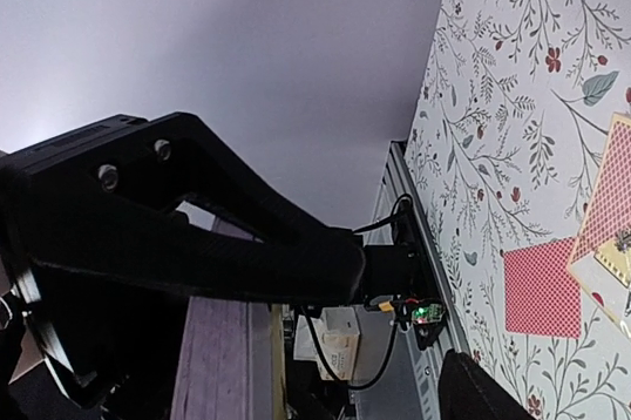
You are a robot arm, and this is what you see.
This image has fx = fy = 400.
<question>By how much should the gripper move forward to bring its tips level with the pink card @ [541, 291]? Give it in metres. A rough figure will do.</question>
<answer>0.12</answer>
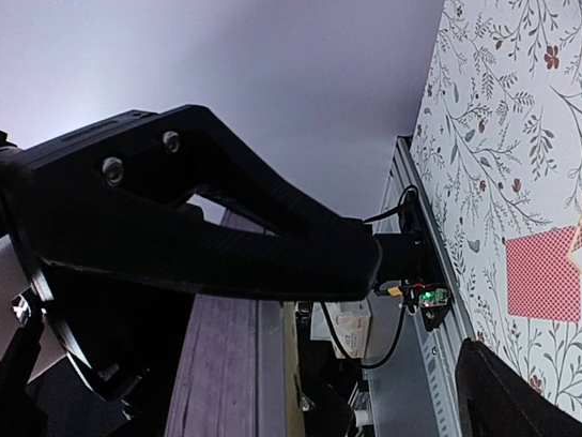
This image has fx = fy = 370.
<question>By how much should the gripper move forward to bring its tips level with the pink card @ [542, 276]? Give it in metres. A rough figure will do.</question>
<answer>0.11</answer>
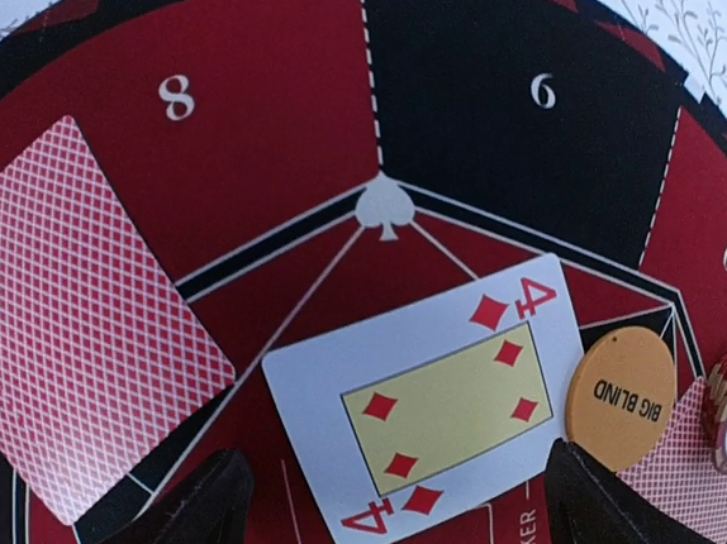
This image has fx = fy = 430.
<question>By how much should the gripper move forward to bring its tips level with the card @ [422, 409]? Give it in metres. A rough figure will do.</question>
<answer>0.02</answer>
